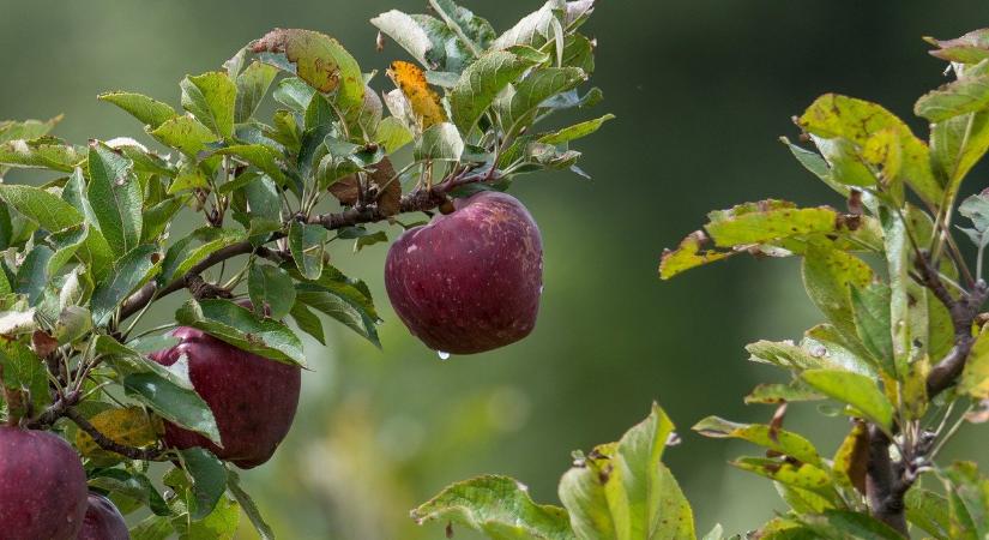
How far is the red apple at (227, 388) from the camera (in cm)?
407.5
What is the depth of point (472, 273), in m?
4.118
